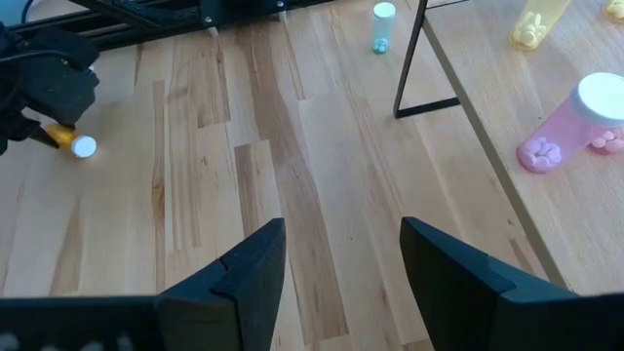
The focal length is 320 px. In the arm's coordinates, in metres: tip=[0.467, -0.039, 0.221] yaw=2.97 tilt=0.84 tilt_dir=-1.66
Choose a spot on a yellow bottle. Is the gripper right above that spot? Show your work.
Yellow bottle: pixel (529, 37)
Spot straight below the gripper: (350, 299)
Error right in the picture ≈ 0.135 m
Error up in the picture ≈ 0.157 m
Picture right, in the arm's axes = (cos(yaw), sin(yaw)) = (cos(2.97), sin(2.97)) = (-0.985, 0.171)
Picture up, in the arm's axes = (-sin(yaw), cos(yaw)) = (-0.171, -0.985)
Move = error right × picture right + error up × picture up = 0.135 × (-0.985, 0.171) + 0.157 × (-0.171, -0.985) = (-0.160, -0.132) m
Goal = tip + move = (0.467, -0.039) + (-0.160, -0.132) = (0.307, -0.171) m
Length of the move = √((-0.160)² + (-0.132)²) = 0.207 m
Lined up (within 0.02 m)? 0.207 ≥ 0.02, so no
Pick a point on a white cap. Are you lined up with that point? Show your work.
White cap: pixel (83, 144)
Spot straight below the gripper: (350, 299)
Error right in the picture ≈ -0.320 m
Error up in the picture ≈ 0.177 m
Picture right, in the arm's axes = (cos(yaw), sin(yaw)) = (cos(2.97), sin(2.97)) = (-0.985, 0.171)
Picture up, in the arm's axes = (-sin(yaw), cos(yaw)) = (-0.171, -0.985)
Move = error right × picture right + error up × picture up = -0.320 × (-0.985, 0.171) + 0.177 × (-0.171, -0.985) = (0.285, -0.229) m
Goal = tip + move = (0.467, -0.039) + (0.285, -0.229) = (0.752, -0.268) m
Length of the move = √(0.285² + (-0.229)²) = 0.366 m
Lined up (within 0.02 m)? 0.366 ≥ 0.02, so no
